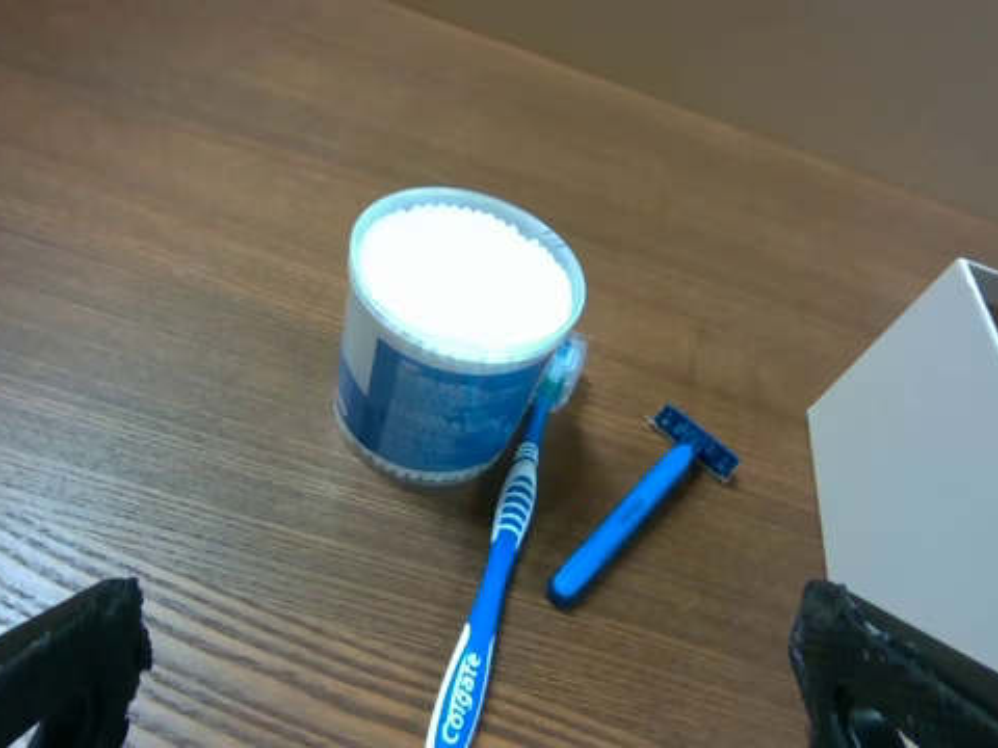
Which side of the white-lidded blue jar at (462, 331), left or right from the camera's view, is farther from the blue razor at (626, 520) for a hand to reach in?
Left

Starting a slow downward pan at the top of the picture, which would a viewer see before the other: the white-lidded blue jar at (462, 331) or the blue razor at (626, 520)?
The white-lidded blue jar

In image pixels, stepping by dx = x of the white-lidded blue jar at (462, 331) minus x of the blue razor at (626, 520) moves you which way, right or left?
Left

